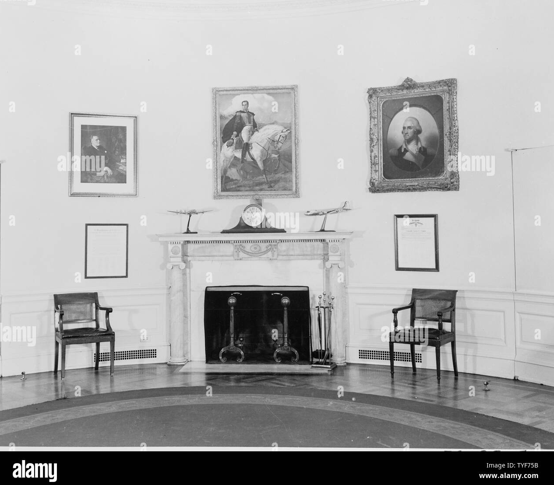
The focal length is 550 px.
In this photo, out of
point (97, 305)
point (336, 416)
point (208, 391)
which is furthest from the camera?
point (97, 305)

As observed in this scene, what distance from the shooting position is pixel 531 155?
20.2 ft

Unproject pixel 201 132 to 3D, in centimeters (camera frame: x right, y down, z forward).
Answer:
(-102, -149, 740)

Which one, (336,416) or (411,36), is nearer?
(336,416)

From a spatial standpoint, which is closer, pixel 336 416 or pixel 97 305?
pixel 336 416

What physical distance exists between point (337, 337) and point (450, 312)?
143cm

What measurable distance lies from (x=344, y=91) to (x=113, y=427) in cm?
494

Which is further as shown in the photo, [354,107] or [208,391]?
[354,107]

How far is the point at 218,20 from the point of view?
7324 millimetres

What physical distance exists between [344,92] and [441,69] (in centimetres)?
124

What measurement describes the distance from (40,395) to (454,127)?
18.4 feet

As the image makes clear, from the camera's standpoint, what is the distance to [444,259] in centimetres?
681

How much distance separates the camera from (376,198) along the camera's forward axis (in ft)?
23.4

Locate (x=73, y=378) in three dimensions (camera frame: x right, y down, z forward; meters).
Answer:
(-2.40, 1.61, 6.47)

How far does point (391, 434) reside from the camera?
440cm

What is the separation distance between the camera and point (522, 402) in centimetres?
530

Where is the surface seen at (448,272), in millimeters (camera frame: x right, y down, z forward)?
(2121, 369, 6788)

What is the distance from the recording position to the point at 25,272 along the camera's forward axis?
684cm

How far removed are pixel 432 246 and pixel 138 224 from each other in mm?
3834

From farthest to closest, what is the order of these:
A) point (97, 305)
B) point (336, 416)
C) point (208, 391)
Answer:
point (97, 305) > point (208, 391) > point (336, 416)

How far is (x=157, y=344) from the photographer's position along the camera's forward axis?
735cm

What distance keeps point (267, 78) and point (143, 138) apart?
72.5 inches

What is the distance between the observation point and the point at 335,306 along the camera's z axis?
707 centimetres
